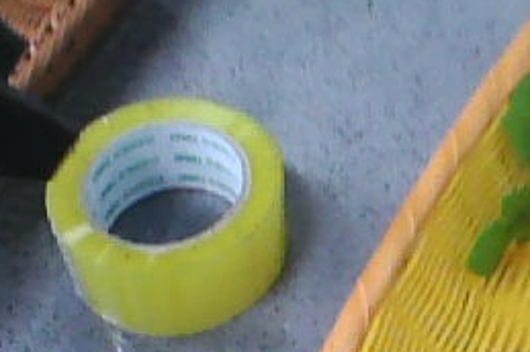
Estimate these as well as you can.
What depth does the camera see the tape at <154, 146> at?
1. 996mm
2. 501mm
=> 2
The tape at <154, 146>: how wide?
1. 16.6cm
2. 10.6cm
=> 2
